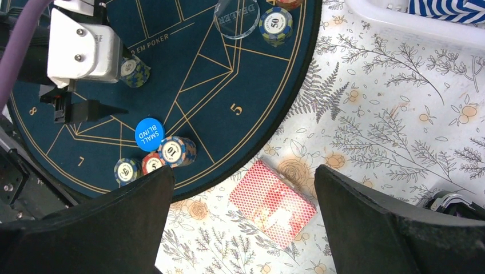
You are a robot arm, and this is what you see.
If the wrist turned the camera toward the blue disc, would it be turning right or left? Left.
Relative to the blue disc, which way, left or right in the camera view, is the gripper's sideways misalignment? Right.
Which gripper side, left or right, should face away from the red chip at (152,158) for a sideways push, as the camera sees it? Right.
